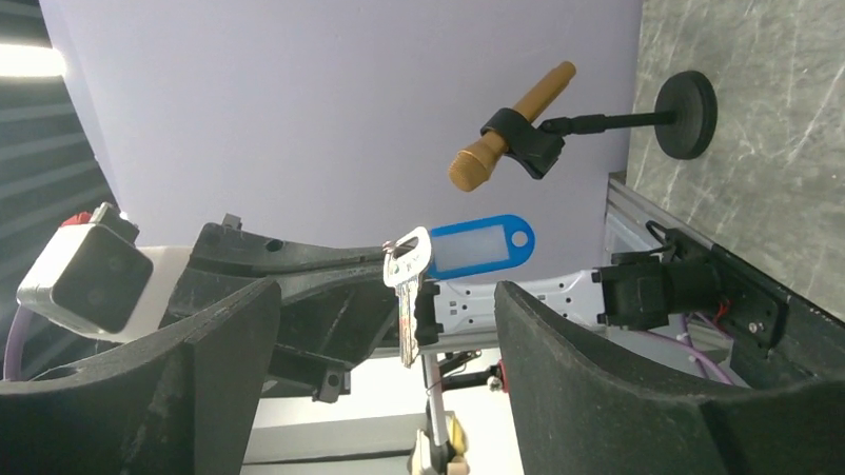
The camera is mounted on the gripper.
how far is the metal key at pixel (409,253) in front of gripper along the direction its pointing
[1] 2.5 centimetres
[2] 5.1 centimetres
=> 1
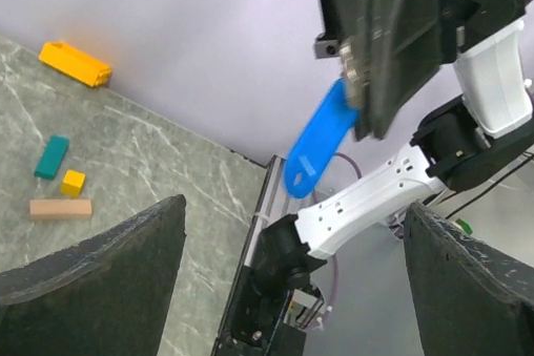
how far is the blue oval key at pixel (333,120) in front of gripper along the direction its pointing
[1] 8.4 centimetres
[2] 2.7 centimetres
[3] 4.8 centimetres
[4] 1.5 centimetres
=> 2
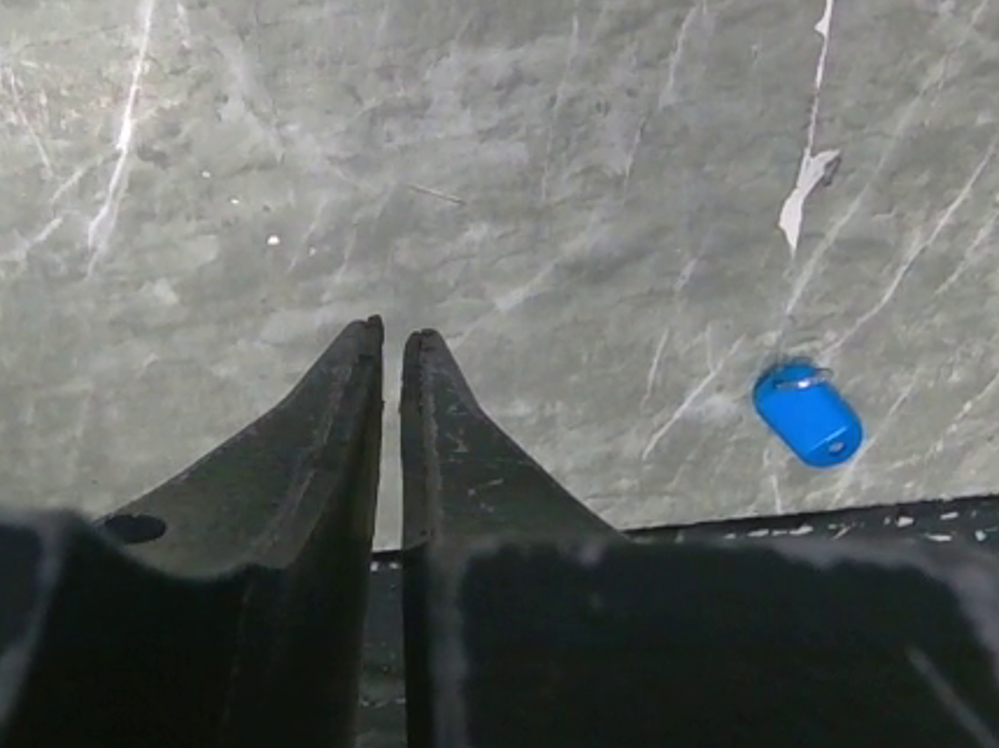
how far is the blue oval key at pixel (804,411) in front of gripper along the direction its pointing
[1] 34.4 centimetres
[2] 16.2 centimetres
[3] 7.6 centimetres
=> 3
